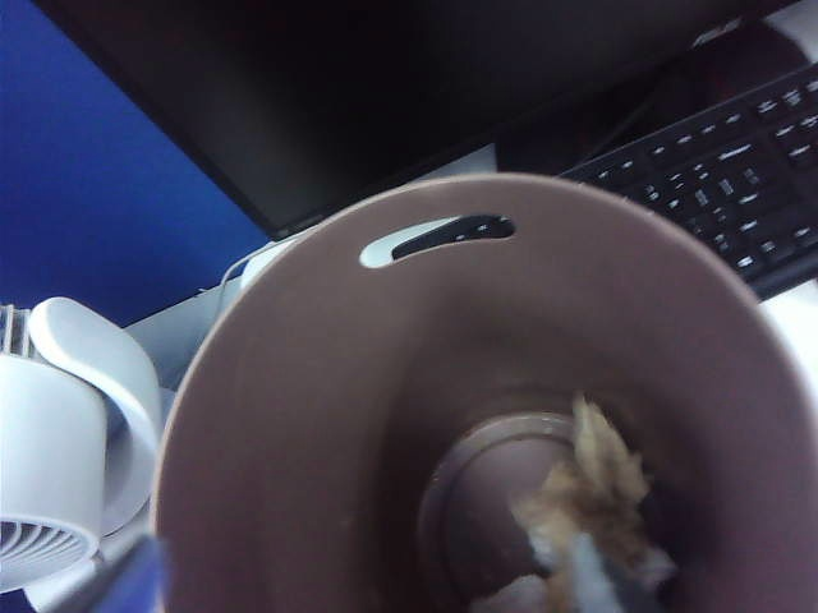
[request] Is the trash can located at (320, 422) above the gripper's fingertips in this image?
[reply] Yes.
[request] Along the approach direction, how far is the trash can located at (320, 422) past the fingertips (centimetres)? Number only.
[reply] 16.0
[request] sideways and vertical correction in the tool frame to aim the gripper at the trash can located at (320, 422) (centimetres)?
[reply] 4.2 to the left, 11.0 down
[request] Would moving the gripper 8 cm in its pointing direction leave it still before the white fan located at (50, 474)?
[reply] Yes.
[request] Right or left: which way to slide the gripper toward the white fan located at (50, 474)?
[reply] left
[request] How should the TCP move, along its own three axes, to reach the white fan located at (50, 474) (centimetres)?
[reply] 21.1 to the left, 17.4 down, 18.7 forward
